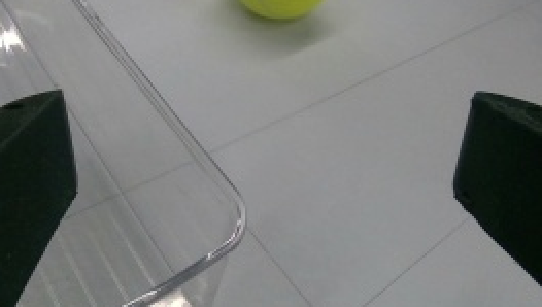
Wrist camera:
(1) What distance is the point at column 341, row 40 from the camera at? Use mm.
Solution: 288 mm
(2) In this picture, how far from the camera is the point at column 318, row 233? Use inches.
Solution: 7.5 in
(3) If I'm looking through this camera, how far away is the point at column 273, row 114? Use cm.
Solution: 23.0 cm
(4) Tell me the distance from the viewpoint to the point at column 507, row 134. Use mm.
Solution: 85 mm
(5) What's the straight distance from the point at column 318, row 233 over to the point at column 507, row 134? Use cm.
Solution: 11.3 cm
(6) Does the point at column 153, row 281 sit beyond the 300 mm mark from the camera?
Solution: Nope
